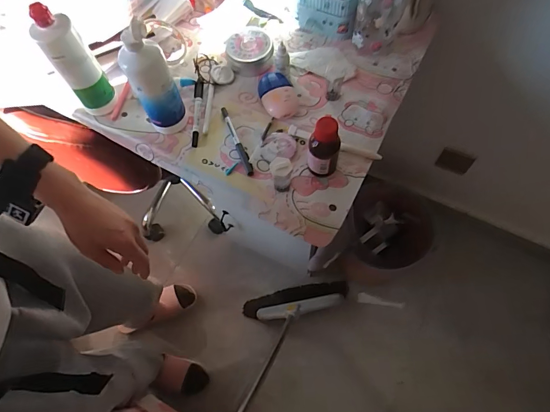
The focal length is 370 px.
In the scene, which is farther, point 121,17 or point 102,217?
point 121,17

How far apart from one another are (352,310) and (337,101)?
2.619 ft

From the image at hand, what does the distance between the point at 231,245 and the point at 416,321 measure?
2.118 feet

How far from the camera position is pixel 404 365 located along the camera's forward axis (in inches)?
44.65

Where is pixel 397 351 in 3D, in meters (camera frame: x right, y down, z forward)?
(0.379, 0.451, 1.146)

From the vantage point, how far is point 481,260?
1216 millimetres

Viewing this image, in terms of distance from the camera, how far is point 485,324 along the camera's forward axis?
1.172 meters

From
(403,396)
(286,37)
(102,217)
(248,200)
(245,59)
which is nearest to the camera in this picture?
(102,217)

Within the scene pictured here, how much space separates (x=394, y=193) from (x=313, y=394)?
2.140ft

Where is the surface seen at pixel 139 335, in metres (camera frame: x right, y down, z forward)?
(-0.433, 0.413, 1.184)

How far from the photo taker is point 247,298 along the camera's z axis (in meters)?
1.234

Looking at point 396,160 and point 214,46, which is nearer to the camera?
point 214,46

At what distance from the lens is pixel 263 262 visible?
1.231 meters

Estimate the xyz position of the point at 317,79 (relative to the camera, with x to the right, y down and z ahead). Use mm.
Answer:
(74, -218, 640)

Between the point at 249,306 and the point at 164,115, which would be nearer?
the point at 164,115

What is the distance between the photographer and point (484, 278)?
1.205 metres

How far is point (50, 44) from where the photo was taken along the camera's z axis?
49.7 cm

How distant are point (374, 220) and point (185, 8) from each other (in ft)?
2.405

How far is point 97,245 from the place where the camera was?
0.429m

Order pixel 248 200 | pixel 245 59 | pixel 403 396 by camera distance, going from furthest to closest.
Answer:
1. pixel 403 396
2. pixel 245 59
3. pixel 248 200

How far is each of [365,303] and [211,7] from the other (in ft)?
3.130

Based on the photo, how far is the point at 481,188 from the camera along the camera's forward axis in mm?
1182

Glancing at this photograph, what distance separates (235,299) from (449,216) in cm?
75.9
